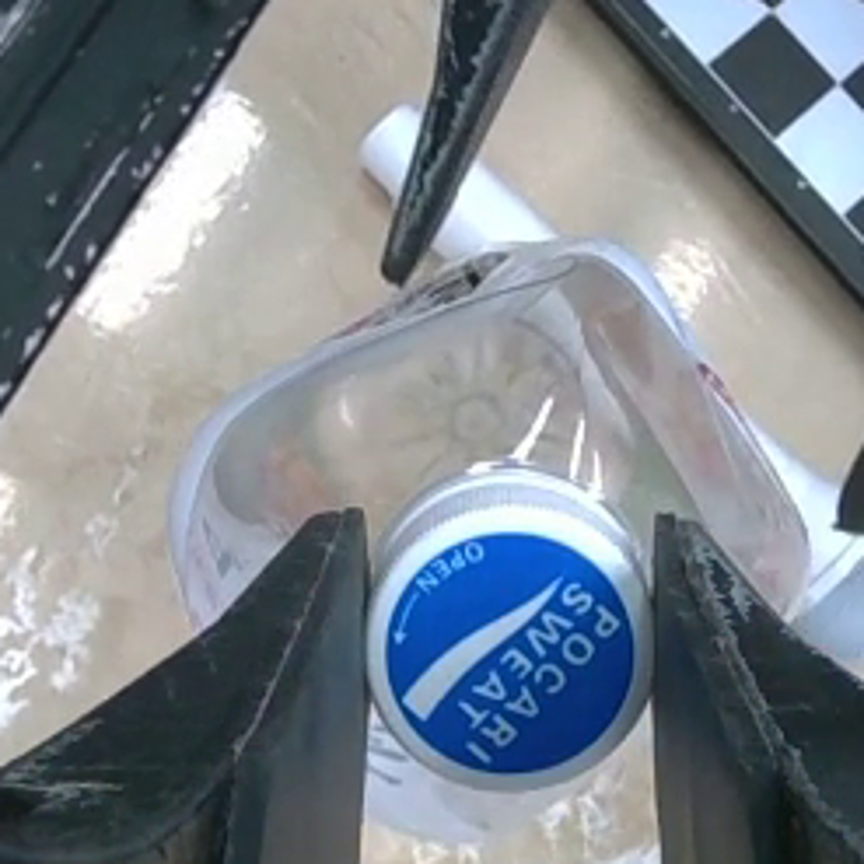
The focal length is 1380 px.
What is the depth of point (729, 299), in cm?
48.4
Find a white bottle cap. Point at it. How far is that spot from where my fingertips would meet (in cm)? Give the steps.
Where the fingertips would meet: at (515, 550), depth ≈ 14.9 cm
White bottle cap: at (512, 652), depth ≈ 12.5 cm
Forward = object depth - fingertip depth = 12.5 - 14.9 = -2.4 cm
Right of the fingertips ≈ 0.0 cm
Down from the fingertips ≈ 0.6 cm
Distance = sqrt(forward^2 + right^2 + down^2) = sqrt((-2.4)^2 + 0.0^2 + 0.6^2) = 2.5 cm
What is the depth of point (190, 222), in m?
0.45
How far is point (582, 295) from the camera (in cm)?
18.6
